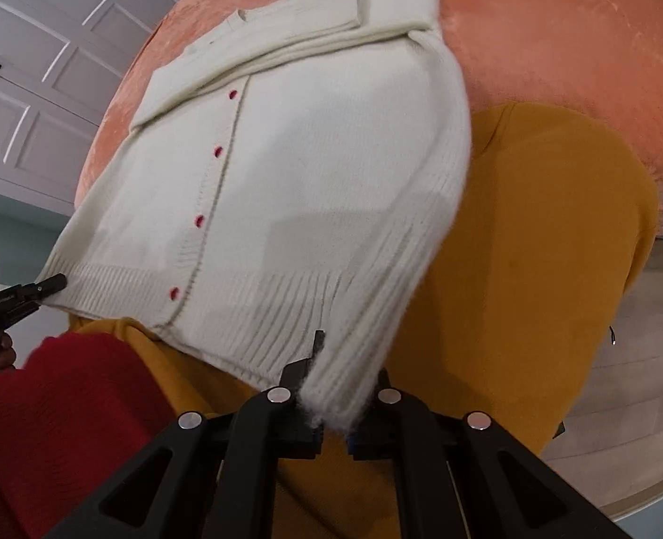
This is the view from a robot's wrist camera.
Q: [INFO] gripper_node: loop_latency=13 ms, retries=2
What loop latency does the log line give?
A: 13 ms
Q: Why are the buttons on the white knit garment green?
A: The buttons aren't green; they are red.
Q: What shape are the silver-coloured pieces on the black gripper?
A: They are round, like small discs.
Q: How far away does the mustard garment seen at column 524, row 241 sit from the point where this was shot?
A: Its depth is about 0.135 m.
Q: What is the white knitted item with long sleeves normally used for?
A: It is normally worn on the upper body to keep warm.
